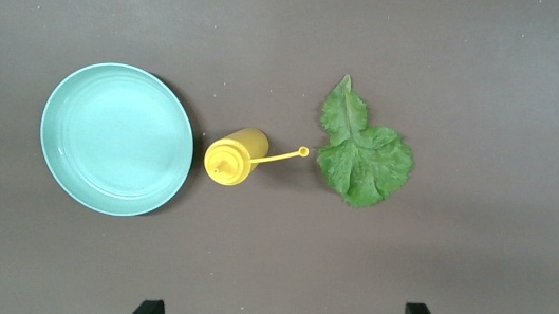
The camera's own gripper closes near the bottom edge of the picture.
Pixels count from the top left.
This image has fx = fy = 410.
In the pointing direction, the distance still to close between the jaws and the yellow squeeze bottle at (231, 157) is 24 cm.
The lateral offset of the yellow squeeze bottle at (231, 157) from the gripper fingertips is 7 cm left.
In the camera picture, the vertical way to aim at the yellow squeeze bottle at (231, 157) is up.
